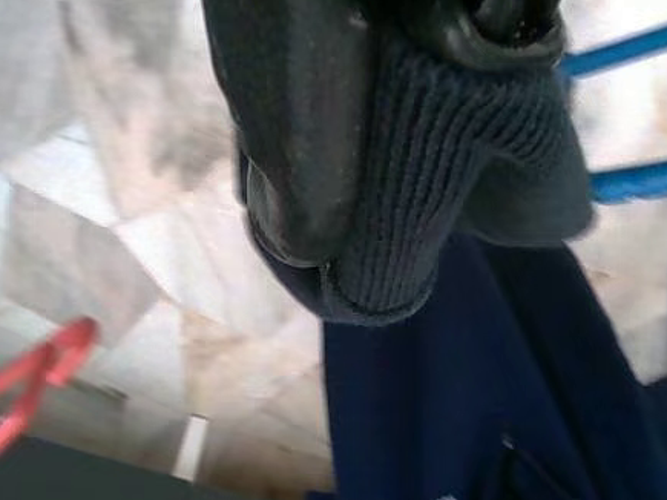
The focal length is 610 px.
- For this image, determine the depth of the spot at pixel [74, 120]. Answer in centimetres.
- 89.1 centimetres
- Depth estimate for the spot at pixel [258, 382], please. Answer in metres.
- 1.174 metres
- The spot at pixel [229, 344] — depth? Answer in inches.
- 44.1 inches
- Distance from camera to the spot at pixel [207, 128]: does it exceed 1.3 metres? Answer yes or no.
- no
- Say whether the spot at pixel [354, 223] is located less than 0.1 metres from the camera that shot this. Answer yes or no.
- yes
